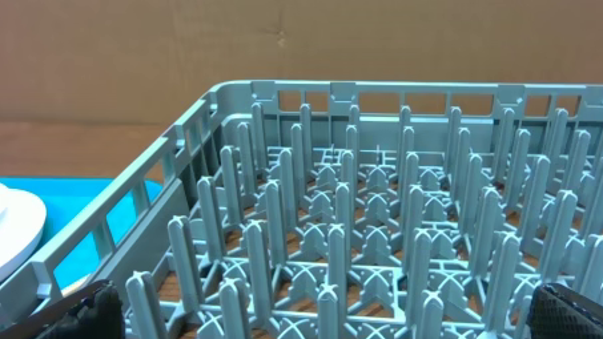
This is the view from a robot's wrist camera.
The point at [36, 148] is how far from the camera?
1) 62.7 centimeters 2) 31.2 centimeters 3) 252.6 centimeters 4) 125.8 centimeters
1) 62.7 centimeters
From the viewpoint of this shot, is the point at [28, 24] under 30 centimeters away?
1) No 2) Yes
1) No
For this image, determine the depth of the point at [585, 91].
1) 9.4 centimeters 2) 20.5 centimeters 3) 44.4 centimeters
3) 44.4 centimeters
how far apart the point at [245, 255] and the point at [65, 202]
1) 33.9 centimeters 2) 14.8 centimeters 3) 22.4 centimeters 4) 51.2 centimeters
3) 22.4 centimeters
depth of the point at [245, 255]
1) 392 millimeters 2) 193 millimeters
1) 392 millimeters
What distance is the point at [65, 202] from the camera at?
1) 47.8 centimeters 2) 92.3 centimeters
1) 47.8 centimeters
